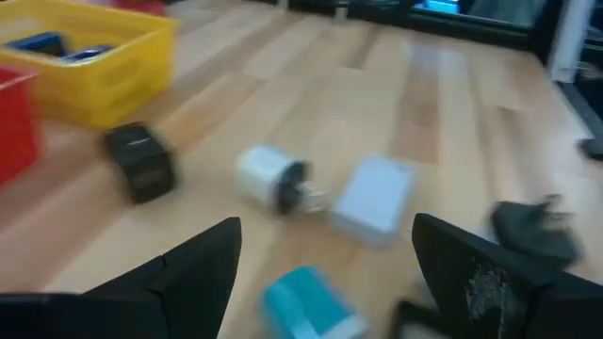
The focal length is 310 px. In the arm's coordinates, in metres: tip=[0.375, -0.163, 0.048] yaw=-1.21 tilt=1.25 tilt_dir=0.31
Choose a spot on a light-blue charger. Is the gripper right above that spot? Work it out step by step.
Light-blue charger: at (306, 301)
Spot straight below the gripper: (316, 282)
Offset right in the picture ≈ -0.005 m
Offset up in the picture ≈ -0.010 m
Picture right, in the arm's axes = (cos(yaw), sin(yaw)) = (cos(-1.21), sin(-1.21)) = (0.353, -0.936)
Picture up, in the arm's axes = (-sin(yaw), cos(yaw)) = (0.936, 0.353)
Move = offset right × picture right + offset up × picture up = -0.005 × (0.353, -0.936) + (-0.010) × (0.936, 0.353) = (-0.011, 0.001) m
New position = tip + move = (0.375, -0.163) + (-0.011, 0.001) = (0.364, -0.162) m
Distance to move = √((-0.011)² + 0.001²) = 0.011 m
Lined up (within 0.02 m)? 0.011 < 0.02, so yes
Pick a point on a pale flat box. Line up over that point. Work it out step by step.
Pale flat box: at (374, 197)
Spot straight below the gripper: (316, 282)
Offset right in the picture ≈ 0.041 m
Offset up in the picture ≈ 0.068 m
Picture right, in the arm's axes = (cos(yaw), sin(yaw)) = (cos(-1.21), sin(-1.21)) = (0.353, -0.936)
Picture up, in the arm's axes = (-sin(yaw), cos(yaw)) = (0.936, 0.353)
Move = offset right × picture right + offset up × picture up = 0.041 × (0.353, -0.936) + 0.068 × (0.936, 0.353) = (0.078, -0.014) m
New position = tip + move = (0.375, -0.163) + (0.078, -0.014) = (0.453, -0.177) m
Distance to move = √(0.078² + (-0.014)²) = 0.079 m
Lined up to begin with (within 0.02 m)? 0.079 ≥ 0.02, so no
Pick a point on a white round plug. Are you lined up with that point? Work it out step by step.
White round plug: at (268, 176)
Spot straight below the gripper: (316, 282)
Offset right in the picture ≈ -0.027 m
Offset up in the picture ≈ 0.066 m
Picture right, in the arm's axes = (cos(yaw), sin(yaw)) = (cos(-1.21), sin(-1.21)) = (0.353, -0.936)
Picture up, in the arm's axes = (-sin(yaw), cos(yaw)) = (0.936, 0.353)
Move = offset right × picture right + offset up × picture up = -0.027 × (0.353, -0.936) + 0.066 × (0.936, 0.353) = (0.052, 0.049) m
New position = tip + move = (0.375, -0.163) + (0.052, 0.049) = (0.427, -0.114) m
Distance to move = √(0.052² + 0.049²) = 0.071 m
Lined up (within 0.02 m)? 0.071 ≥ 0.02, so no
